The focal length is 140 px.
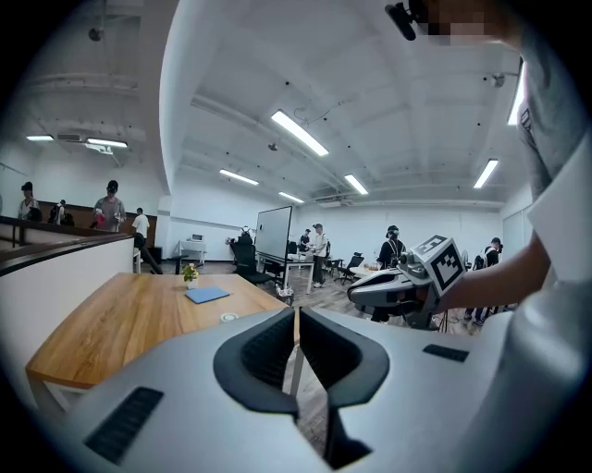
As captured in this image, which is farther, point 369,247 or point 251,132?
point 369,247

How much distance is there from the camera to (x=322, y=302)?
100.89 inches

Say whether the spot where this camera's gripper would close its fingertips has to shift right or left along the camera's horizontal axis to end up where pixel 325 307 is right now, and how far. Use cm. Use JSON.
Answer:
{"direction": "right", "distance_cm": 52.1}

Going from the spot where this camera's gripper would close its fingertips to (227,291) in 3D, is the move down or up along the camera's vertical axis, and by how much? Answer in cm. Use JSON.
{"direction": "down", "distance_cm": 29.1}

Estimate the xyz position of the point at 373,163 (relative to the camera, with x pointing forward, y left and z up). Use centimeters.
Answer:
(359.7, -230.6, 221.7)

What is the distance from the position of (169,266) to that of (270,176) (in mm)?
4369

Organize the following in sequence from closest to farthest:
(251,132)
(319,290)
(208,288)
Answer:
(208,288), (251,132), (319,290)

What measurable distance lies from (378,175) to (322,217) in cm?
268.9

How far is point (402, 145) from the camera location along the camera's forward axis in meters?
2.619

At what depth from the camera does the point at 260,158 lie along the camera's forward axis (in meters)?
3.790

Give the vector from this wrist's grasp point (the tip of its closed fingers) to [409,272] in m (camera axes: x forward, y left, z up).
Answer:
(0.085, -0.182, -0.004)

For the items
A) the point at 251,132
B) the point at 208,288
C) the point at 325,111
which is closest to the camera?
the point at 208,288

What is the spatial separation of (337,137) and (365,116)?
2.734 ft

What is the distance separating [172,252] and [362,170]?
21.987 ft

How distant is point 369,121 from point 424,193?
2.999 m

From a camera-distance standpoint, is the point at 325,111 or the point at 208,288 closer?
the point at 208,288

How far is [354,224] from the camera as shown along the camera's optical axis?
501.8 centimetres

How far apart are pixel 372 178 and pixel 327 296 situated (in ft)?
13.637

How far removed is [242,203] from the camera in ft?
17.085

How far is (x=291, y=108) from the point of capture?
7.052ft

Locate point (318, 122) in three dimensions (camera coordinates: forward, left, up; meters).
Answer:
(2.488, -0.484, 2.489)

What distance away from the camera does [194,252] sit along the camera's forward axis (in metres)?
4.074

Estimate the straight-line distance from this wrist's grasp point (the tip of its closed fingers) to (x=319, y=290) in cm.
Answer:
348.4

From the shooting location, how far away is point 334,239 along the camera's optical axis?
17.920 ft

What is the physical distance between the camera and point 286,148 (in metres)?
3.157

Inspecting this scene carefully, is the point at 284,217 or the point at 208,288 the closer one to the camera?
the point at 208,288

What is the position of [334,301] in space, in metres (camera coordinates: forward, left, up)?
(2.656, -0.779, -1.305)
